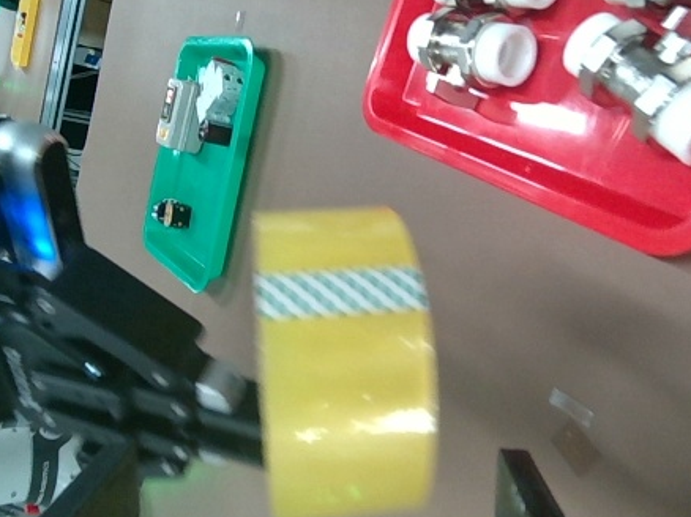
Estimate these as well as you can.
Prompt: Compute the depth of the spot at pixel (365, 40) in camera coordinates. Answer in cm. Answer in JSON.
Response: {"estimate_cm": 60.2}

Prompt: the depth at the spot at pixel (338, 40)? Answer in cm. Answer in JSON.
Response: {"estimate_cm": 63.9}

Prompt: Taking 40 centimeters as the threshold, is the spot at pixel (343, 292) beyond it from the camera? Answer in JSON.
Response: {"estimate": false}

